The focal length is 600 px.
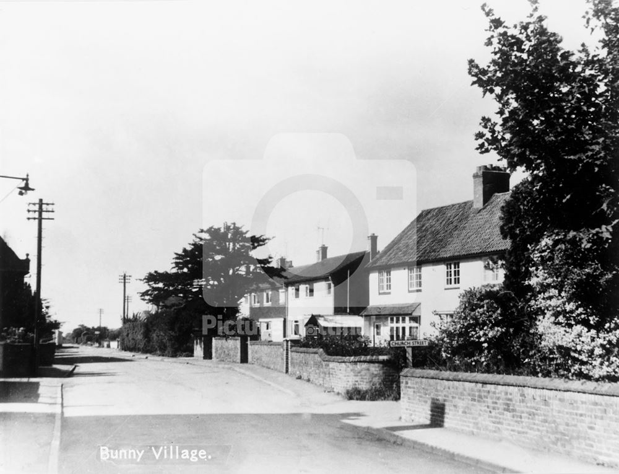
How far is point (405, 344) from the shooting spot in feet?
53.1

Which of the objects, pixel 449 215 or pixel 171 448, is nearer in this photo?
pixel 171 448

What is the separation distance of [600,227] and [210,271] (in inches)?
1444

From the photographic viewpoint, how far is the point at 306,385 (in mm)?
22328

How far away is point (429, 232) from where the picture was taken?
121ft

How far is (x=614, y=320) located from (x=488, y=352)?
3.49 metres

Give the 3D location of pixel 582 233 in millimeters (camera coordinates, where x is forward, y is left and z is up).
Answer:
(11195, -5048, 57)

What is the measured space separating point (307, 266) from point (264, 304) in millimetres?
6337

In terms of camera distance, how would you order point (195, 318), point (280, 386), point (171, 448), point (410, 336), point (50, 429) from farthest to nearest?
1. point (195, 318)
2. point (410, 336)
3. point (280, 386)
4. point (50, 429)
5. point (171, 448)

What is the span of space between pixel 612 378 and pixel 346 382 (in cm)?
976

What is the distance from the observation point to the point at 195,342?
143 ft

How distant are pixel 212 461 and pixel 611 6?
35.4ft

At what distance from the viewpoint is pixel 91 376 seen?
27125 millimetres

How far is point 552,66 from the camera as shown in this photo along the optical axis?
11.8m

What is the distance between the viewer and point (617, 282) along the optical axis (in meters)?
11.1

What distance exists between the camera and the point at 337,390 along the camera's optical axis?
771 inches

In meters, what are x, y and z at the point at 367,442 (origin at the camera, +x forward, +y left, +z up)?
(11.63, -1.13, -3.95)

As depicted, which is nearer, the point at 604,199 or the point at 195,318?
the point at 604,199

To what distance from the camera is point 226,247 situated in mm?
45906

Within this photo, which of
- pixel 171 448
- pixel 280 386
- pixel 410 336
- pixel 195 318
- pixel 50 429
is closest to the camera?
pixel 171 448

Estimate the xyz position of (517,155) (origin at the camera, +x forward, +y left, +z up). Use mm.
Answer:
(12211, -4206, 1650)

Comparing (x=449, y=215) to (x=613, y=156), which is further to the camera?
(x=449, y=215)

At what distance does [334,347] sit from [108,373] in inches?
509
